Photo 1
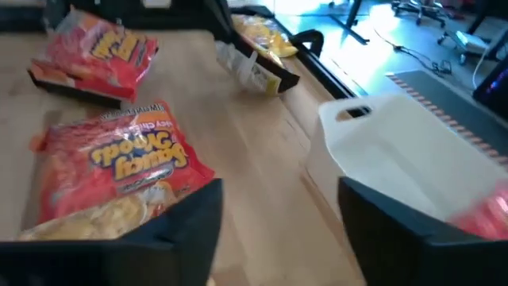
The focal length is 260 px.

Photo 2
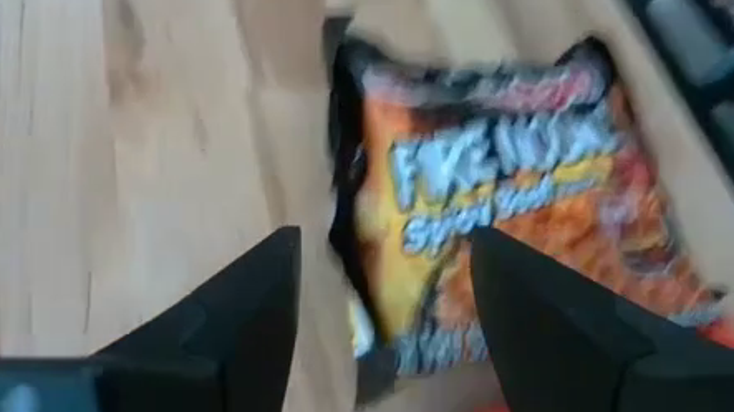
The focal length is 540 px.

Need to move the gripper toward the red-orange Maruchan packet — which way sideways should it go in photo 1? left
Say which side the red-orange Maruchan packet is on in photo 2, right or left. right
